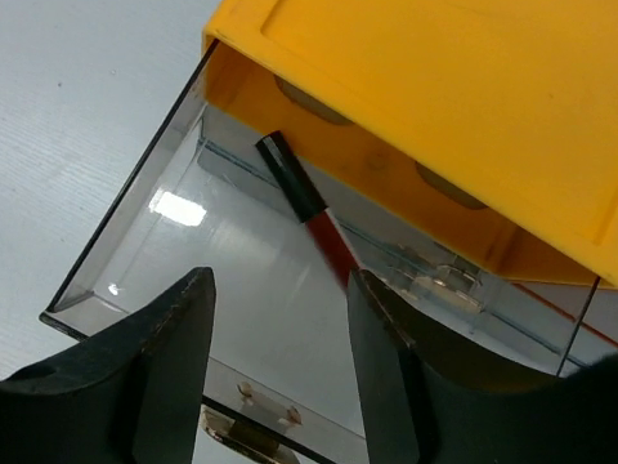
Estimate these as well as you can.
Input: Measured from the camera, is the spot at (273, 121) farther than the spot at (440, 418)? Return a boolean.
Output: true
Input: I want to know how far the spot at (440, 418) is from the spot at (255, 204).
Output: Estimated: 326 mm.
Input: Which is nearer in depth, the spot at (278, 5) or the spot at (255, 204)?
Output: Looks like the spot at (278, 5).
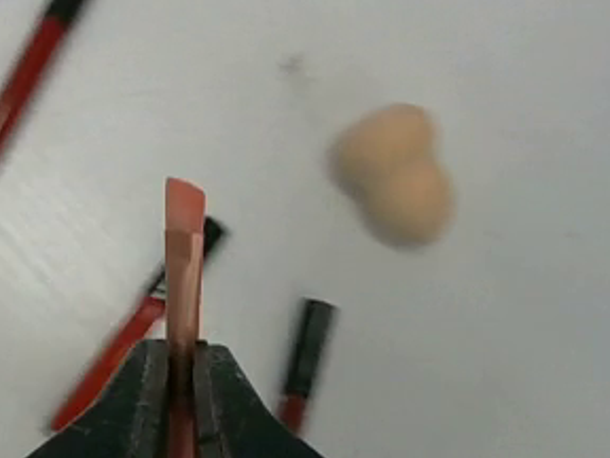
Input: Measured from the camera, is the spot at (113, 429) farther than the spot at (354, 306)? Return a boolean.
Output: false
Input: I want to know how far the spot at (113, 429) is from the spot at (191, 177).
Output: Estimated: 240 mm.
